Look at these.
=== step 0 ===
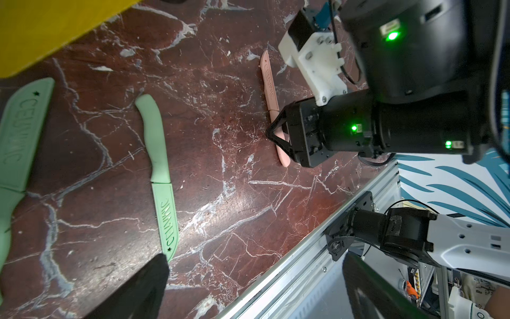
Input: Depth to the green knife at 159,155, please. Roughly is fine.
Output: The green knife at 159,155 is at a depth of 7 inches.
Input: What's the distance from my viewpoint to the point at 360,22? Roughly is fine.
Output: In camera coordinates, the point at 360,22 has a depth of 4 inches.
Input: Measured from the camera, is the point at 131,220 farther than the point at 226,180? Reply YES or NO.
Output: NO
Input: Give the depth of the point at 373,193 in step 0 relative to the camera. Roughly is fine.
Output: Relative to the camera, the point at 373,193 in step 0 sits at a depth of 19 inches.
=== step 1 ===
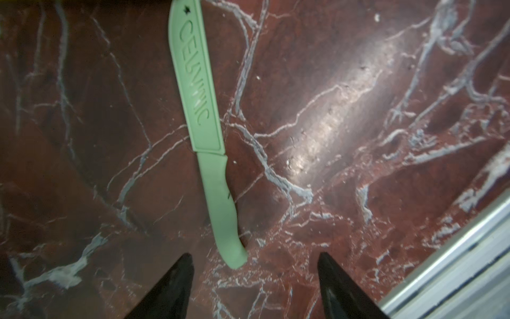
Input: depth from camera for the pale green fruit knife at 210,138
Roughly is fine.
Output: The distance from the camera to the pale green fruit knife at 210,138 is 4 inches.
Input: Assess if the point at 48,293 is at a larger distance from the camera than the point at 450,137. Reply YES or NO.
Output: YES
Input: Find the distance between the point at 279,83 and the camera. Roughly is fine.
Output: Relative to the camera, the point at 279,83 sits at a depth of 4 inches.
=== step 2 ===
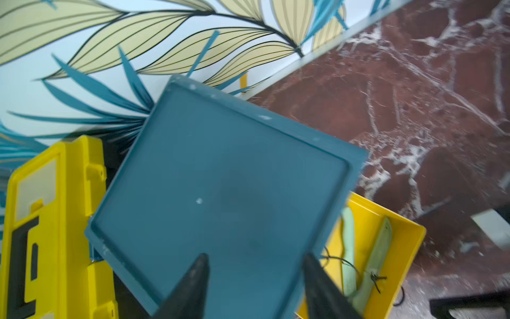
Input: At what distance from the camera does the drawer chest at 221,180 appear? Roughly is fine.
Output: The drawer chest at 221,180 is at a depth of 6 inches.
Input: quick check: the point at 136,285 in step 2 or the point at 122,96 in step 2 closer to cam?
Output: Between the point at 136,285 in step 2 and the point at 122,96 in step 2, the one closer to the camera is the point at 136,285 in step 2.
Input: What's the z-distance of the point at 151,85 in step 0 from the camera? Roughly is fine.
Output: The camera is separated from the point at 151,85 in step 0 by 8 inches.
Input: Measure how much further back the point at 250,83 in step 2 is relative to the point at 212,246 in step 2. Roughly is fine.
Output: The point at 250,83 in step 2 is more remote from the camera than the point at 212,246 in step 2 by 11 inches.
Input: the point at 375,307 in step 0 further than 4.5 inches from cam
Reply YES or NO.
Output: NO
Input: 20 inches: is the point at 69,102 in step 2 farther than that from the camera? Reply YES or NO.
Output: NO
